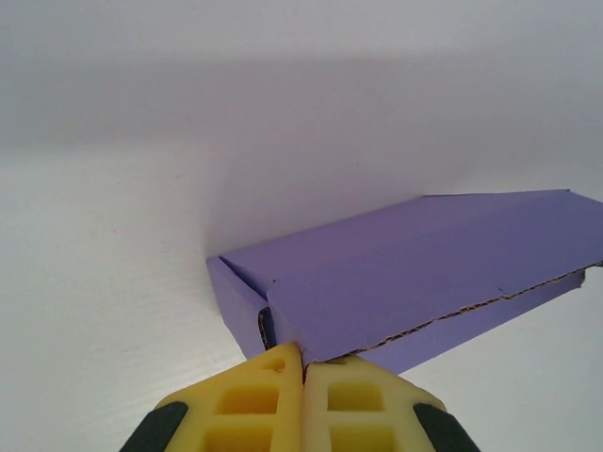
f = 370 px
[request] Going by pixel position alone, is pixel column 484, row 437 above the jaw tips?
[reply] no
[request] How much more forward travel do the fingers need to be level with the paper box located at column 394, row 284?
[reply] roughly 0.019 meters
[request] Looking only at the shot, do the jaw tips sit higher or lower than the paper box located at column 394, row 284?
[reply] lower
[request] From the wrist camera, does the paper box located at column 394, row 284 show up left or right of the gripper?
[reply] right
